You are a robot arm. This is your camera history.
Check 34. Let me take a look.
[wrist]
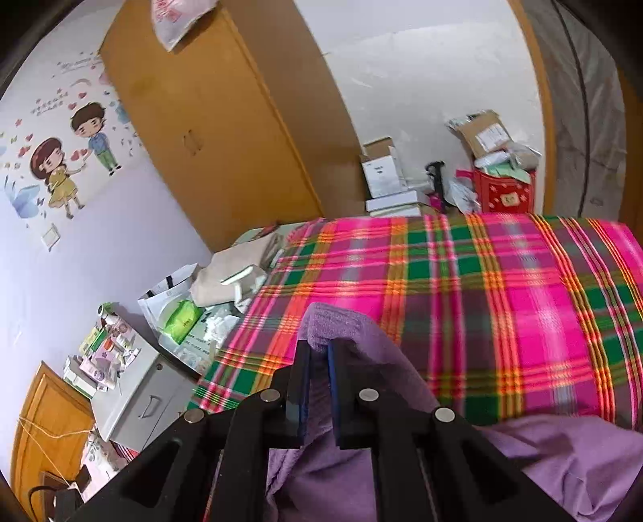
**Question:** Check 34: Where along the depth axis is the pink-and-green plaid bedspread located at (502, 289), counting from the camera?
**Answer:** 25.1 centimeters.

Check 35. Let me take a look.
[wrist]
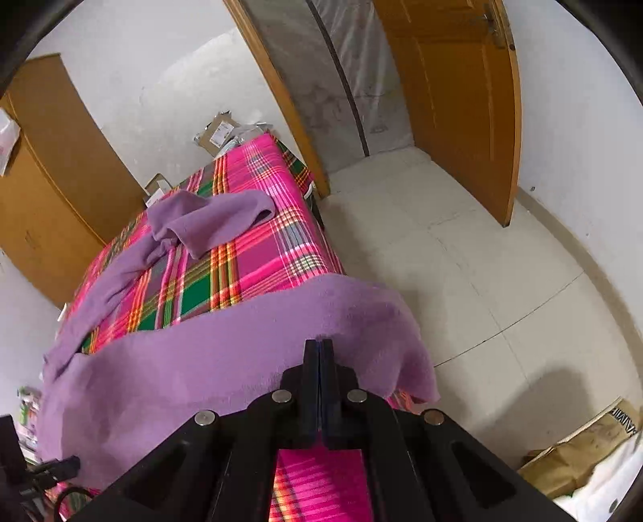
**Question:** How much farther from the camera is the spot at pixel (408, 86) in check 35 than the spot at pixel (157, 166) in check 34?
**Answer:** 20.7 centimeters.

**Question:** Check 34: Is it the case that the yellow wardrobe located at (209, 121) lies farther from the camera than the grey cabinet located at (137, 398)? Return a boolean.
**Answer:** True

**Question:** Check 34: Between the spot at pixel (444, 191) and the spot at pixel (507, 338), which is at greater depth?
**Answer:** The spot at pixel (444, 191).

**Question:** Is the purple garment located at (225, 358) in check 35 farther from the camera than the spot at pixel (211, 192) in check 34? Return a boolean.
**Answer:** False

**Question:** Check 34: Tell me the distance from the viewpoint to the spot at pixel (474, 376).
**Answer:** 20.0 centimeters.

